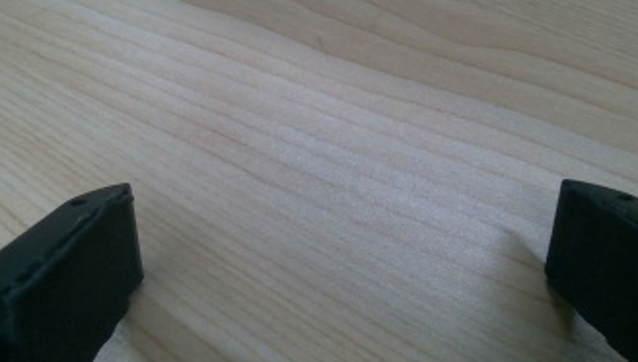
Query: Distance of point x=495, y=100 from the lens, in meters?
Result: 0.119 m
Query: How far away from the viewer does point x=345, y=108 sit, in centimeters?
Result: 11.6 cm
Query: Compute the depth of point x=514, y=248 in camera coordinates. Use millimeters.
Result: 101 mm
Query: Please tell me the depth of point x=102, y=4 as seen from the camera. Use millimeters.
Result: 131 mm
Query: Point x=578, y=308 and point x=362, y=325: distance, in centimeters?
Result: 4.2 cm
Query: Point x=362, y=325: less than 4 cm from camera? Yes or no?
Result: no
